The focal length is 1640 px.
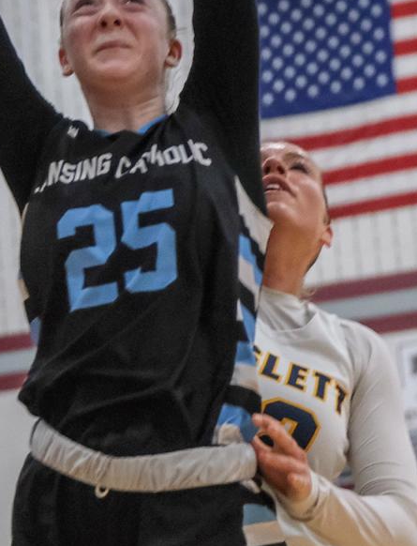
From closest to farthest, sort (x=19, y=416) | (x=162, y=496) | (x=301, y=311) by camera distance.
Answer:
(x=162, y=496), (x=301, y=311), (x=19, y=416)

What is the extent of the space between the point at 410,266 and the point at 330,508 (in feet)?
43.2

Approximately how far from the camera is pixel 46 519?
2832mm

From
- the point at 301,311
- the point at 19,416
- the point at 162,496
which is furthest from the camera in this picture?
the point at 19,416

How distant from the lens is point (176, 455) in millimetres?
2759

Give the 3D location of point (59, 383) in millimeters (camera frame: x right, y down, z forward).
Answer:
(-259, 191, 2850)

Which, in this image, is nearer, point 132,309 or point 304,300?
point 132,309

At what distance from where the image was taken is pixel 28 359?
17.5 meters

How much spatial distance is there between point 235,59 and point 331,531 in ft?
3.45

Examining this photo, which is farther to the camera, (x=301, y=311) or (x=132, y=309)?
(x=301, y=311)

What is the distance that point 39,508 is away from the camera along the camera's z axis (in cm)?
285

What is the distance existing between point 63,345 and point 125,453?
0.77ft

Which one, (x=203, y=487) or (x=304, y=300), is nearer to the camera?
(x=203, y=487)

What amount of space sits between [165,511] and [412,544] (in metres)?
1.15

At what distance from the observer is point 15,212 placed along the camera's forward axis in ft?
57.3

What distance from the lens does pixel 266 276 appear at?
4578 mm

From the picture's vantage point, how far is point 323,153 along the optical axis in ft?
55.1

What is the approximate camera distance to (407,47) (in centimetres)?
1662

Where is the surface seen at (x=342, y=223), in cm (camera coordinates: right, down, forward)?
(136, -50, 1667)

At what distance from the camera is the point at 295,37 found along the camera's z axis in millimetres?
16992

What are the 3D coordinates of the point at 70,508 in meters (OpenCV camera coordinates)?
(-0.24, 0.40, 2.81)

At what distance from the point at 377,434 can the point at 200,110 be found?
48.6 inches

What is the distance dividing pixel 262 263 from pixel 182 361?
0.40m
